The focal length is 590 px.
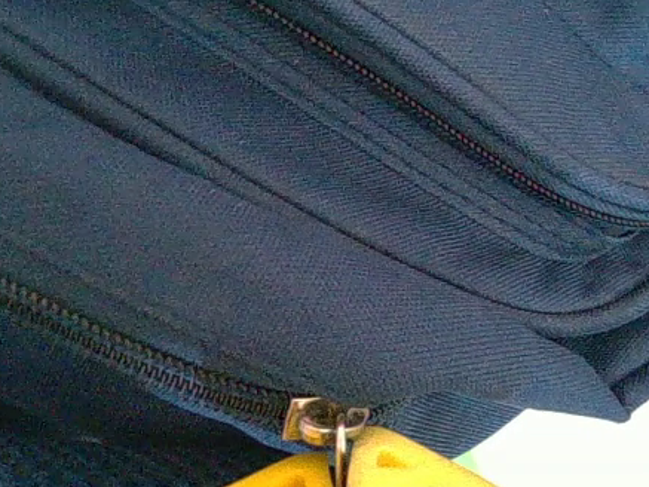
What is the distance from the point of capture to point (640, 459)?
0.674 feet

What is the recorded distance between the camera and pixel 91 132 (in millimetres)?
89

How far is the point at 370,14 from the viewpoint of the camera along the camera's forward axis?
90mm

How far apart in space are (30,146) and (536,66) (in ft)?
0.283

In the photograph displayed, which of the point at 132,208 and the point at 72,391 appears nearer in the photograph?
the point at 132,208

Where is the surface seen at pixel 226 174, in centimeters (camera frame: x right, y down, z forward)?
(-1.5, -1.1, 9.3)

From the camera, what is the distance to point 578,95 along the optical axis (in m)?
0.110

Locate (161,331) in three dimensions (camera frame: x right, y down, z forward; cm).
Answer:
(-2.5, 1.4, 8.9)

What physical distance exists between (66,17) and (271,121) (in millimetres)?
35

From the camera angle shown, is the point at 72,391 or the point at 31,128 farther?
the point at 72,391

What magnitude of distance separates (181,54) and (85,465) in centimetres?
7.8

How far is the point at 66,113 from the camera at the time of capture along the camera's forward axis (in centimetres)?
9.0

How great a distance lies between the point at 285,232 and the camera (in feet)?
0.305

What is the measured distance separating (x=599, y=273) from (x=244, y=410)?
0.252 ft

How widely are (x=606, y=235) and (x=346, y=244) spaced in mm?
56

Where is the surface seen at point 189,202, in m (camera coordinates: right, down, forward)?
(-0.021, -0.006, 0.090)

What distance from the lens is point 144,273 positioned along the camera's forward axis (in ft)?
0.290

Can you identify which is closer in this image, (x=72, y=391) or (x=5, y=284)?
(x=5, y=284)

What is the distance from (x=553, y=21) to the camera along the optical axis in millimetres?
111

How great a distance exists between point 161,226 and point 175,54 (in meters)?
0.027

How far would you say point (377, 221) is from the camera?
0.098m
